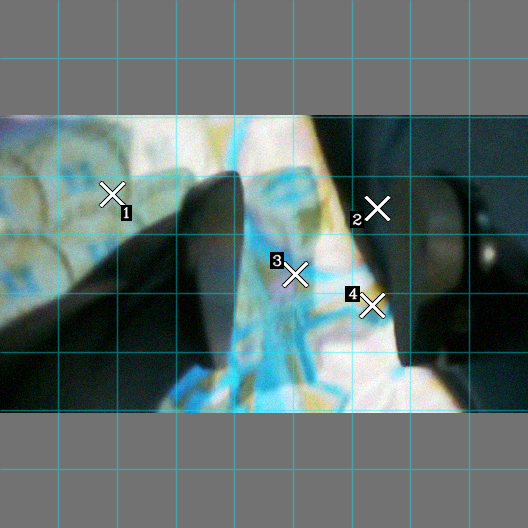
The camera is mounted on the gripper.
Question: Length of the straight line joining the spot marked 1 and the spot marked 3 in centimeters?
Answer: That's roughly 7.1 cm.

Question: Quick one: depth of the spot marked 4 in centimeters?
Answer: Roughly 18.1 cm.

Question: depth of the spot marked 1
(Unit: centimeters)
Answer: 16.8 cm or so.

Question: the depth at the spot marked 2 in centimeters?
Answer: Roughly 17.4 cm.

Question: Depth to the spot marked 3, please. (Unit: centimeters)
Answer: Roughly 17.7 cm.

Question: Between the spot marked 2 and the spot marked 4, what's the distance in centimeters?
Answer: Best guess: 3.9 cm.

